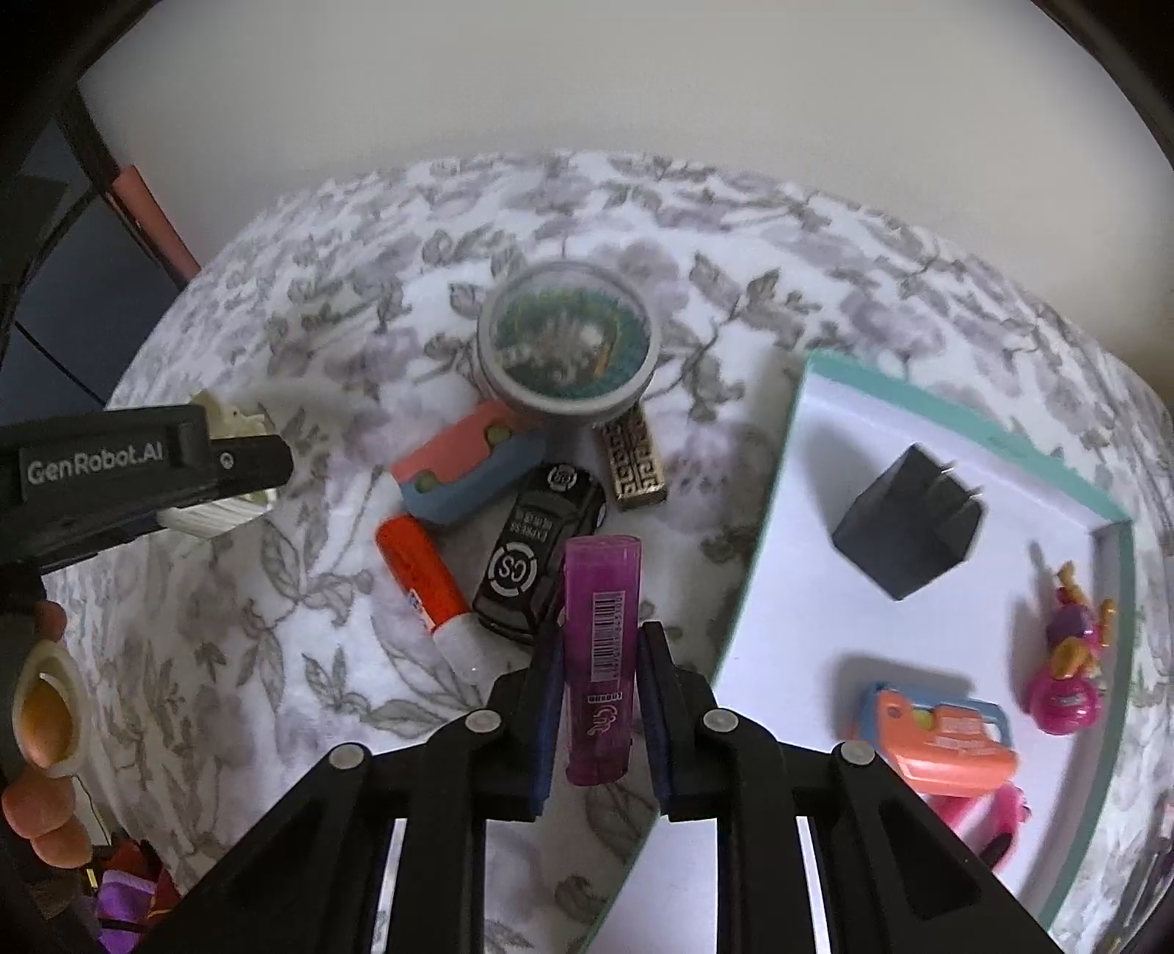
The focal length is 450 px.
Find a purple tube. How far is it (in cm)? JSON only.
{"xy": [601, 568], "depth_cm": 10.7}
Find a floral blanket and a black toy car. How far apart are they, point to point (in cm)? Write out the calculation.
Floral blanket: pixel (250, 650), depth: about 18.3 cm
Black toy car: pixel (560, 501), depth: about 17.1 cm
Gap across the image: about 18.9 cm
Depth gap = 18.3 - 17.1 = 1.2 cm
Total distance = sqrt(gap across the image^2 + depth gap^2) = sqrt(18.9^2 + 1.2^2) = 18.9 cm
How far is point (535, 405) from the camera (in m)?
0.151
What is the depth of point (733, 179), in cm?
27.5
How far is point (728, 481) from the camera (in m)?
0.185
